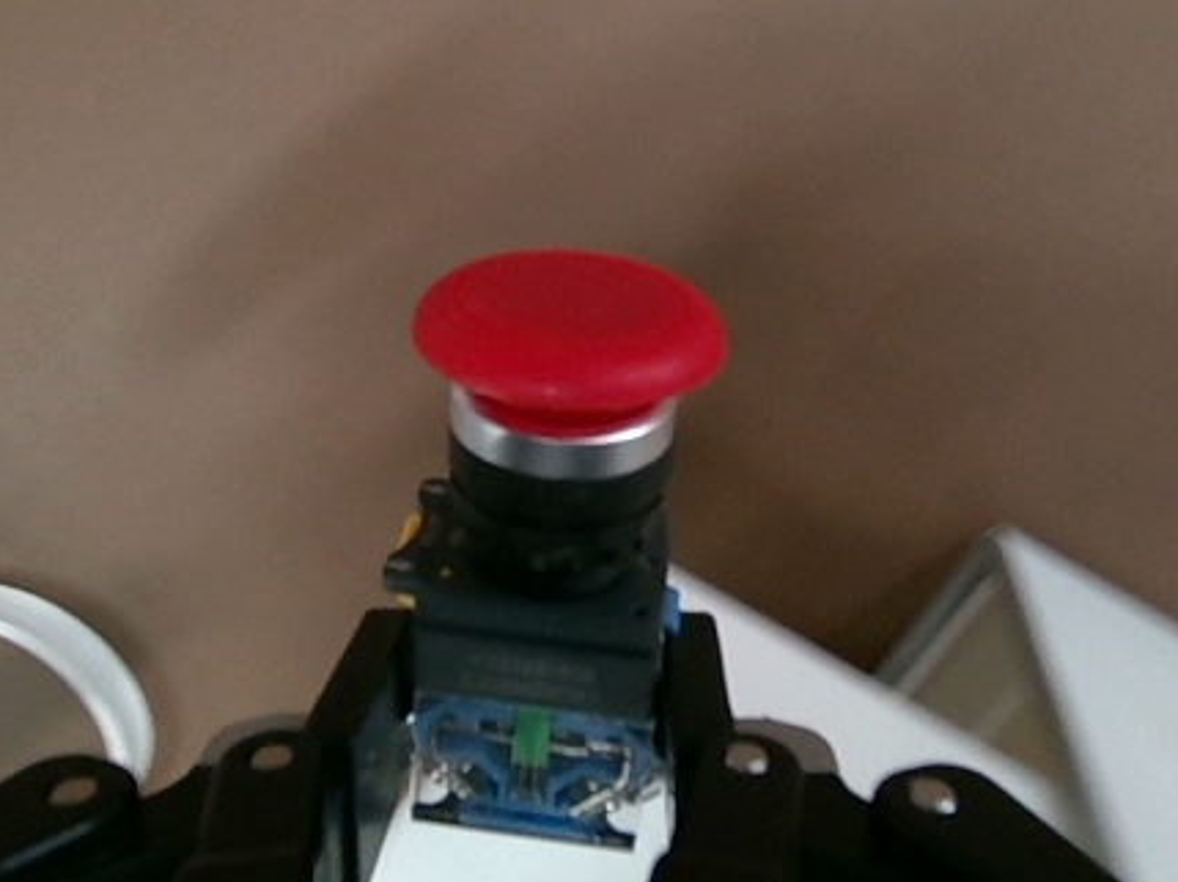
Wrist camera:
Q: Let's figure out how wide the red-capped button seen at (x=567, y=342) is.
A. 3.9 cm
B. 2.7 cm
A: A.
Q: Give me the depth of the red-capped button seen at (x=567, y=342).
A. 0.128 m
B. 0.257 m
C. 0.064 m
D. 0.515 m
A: A.
